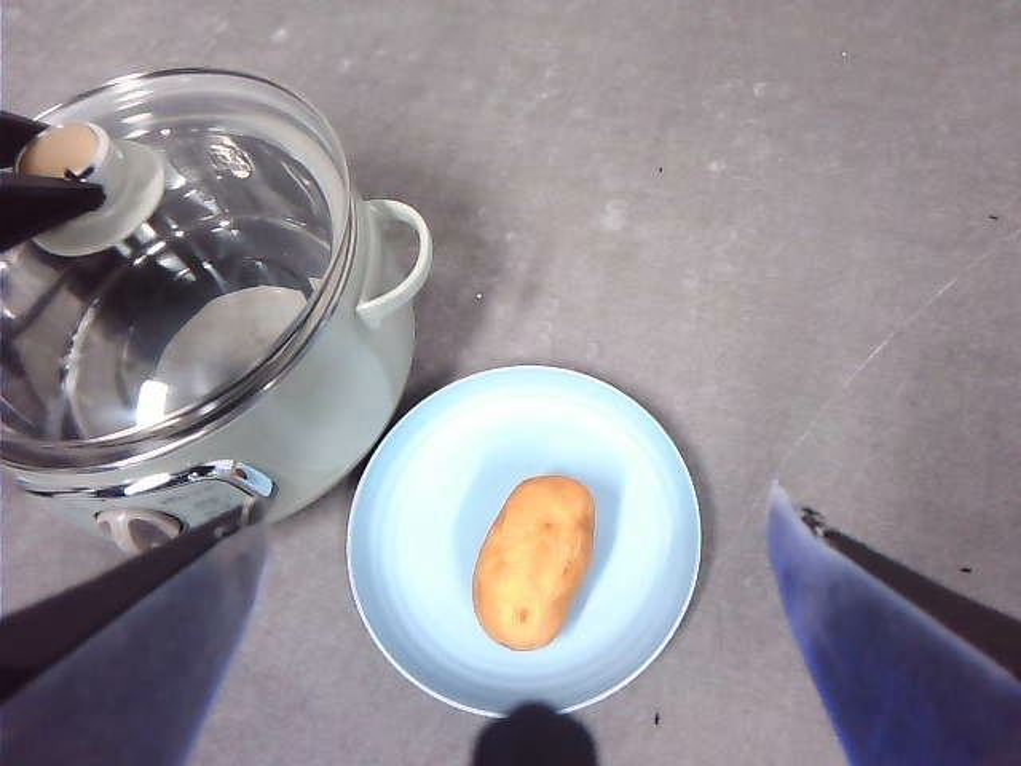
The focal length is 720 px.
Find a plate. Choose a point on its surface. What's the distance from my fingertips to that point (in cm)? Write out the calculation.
Where the fingertips would meet: pixel (522, 519), depth ≈ 13.4 cm
Plate: pixel (638, 463), depth ≈ 43.5 cm
Forward = object depth − fingertip depth = 43.5 − 13.4 = 30.1 cm
Right of the fingertips ≈ 7.0 cm
Down from the fingertips ≈ 2.4 cm
Total distance = √(forward² + right² + down²) = √(30.1² + 7.0² + 2.4²) = 31.0 cm
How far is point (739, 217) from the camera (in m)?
0.513
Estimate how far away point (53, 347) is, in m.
0.436
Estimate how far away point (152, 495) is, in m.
0.345
